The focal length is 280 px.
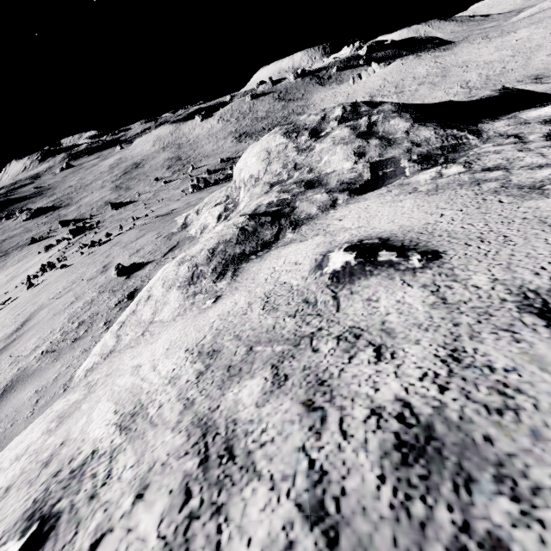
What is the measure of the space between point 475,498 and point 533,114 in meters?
5.63

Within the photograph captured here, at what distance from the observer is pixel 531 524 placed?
0.73m

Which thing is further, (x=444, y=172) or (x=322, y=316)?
(x=444, y=172)

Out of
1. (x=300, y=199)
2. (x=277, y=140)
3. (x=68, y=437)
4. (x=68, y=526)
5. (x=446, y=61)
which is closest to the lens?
(x=68, y=526)

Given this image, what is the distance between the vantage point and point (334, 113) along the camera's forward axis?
21.6ft

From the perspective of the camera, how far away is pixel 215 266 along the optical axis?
12.1 feet

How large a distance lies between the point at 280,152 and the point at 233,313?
16.6 feet

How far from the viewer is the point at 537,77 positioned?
3216 centimetres

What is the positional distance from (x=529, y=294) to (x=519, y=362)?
1.68ft

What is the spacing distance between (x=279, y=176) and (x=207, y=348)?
4849mm

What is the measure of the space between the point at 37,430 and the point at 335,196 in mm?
4396

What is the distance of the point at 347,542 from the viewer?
2.66 feet

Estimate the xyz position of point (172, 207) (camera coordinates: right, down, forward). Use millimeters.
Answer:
(-8303, -5524, 22234)

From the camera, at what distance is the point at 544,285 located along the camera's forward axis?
1455 millimetres

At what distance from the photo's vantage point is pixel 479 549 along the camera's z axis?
2.37 ft

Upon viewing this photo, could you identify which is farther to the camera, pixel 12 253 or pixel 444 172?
pixel 12 253

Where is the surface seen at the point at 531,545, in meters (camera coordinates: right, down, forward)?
(0.65, 0.69, 0.70)

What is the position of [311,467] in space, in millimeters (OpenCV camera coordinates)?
(133, 717, 1026)

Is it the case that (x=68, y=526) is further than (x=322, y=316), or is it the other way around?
(x=322, y=316)

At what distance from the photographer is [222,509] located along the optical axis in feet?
3.31

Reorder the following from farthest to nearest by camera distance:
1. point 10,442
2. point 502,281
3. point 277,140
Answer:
point 277,140, point 10,442, point 502,281

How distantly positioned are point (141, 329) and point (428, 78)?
68236 mm

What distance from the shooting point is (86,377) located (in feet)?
10.7
